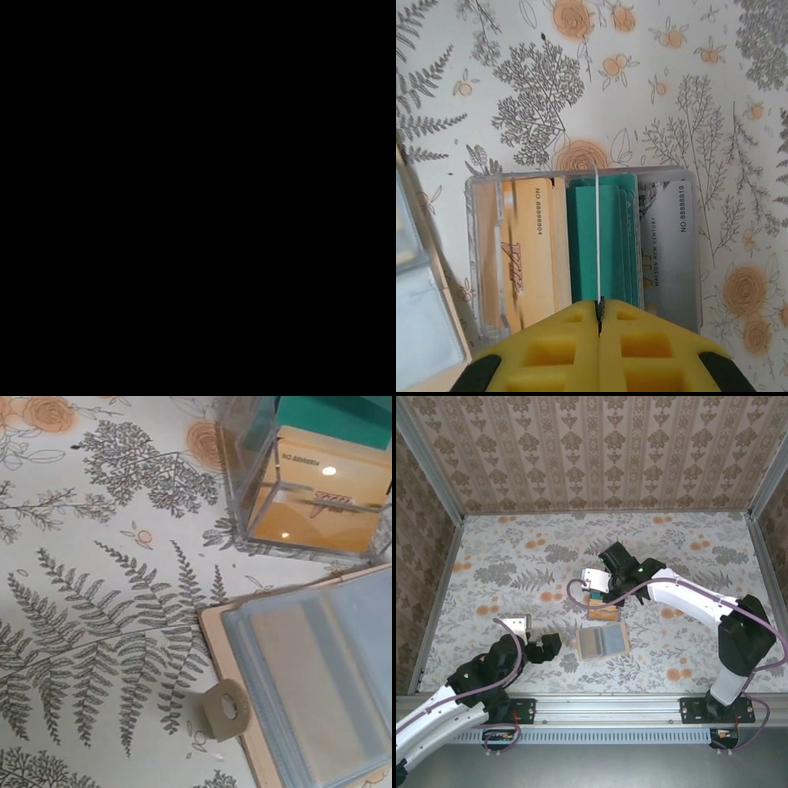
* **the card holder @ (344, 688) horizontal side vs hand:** right
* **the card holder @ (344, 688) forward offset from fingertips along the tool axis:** 124 millimetres
